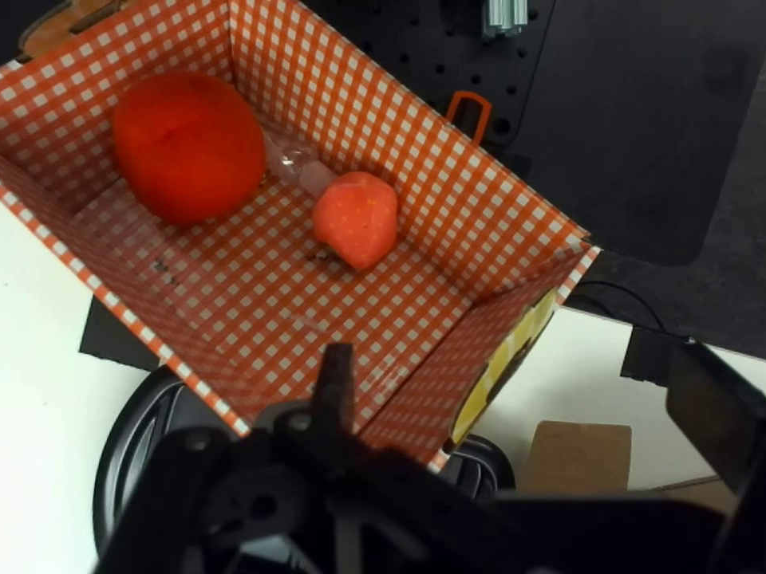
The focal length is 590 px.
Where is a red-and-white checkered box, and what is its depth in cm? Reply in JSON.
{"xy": [282, 318], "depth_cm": 34.2}
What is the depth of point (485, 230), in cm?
32.5
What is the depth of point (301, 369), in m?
0.333
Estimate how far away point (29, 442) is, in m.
0.376
